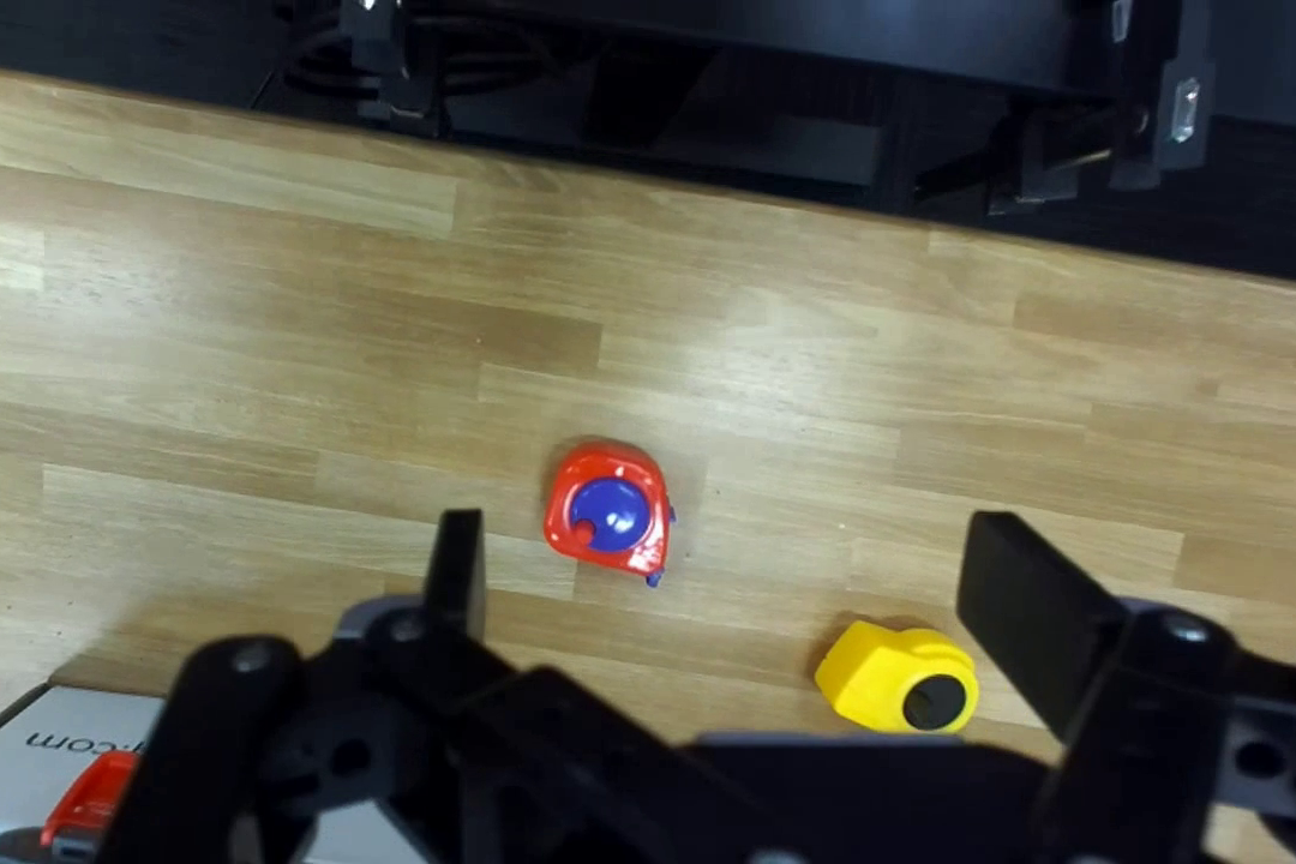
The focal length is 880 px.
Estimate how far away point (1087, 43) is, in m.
0.32
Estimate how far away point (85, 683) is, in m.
0.44
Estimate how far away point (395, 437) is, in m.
0.41
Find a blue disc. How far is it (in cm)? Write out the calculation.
Pixel: (607, 499)
Endpoints: (570, 514), (649, 514)
Size in the image = 649 - 570 = 79 px
Real size ≈ 3.5 cm
Distance from the camera = focal length · real size / size in the image = 880 · 3.5 / 79 = 39.0 cm
